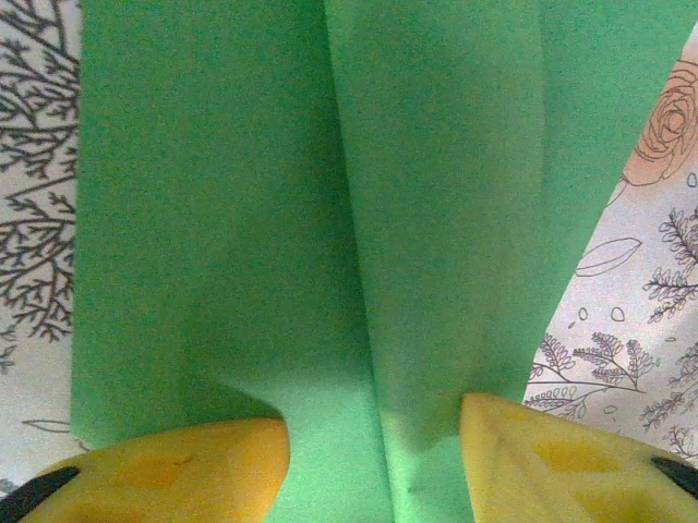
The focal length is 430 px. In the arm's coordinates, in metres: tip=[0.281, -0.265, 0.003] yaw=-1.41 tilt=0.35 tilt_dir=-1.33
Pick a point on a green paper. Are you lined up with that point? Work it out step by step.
Green paper: at (491, 117)
Going straight down, the gripper lands at: (360, 417)
Offset right in the image ≈ 0.024 m
Offset up in the image ≈ 0.063 m
Image right, in the arm's axes = (cos(yaw), sin(yaw)) = (cos(-1.41), sin(-1.41)) = (0.160, -0.987)
Image up, in the arm's axes = (-sin(yaw), cos(yaw)) = (0.987, 0.160)
Move = offset right · image right + offset up · image up = 0.024 · (0.160, -0.987) + 0.063 · (0.987, 0.160) = (0.066, -0.014) m
New position = tip + move = (0.281, -0.265) + (0.066, -0.014) = (0.347, -0.279) m
Distance to move = √(0.066² + (-0.014)²) = 0.067 m
Lined up (within 0.02 m)? 0.067 ≥ 0.02, so no
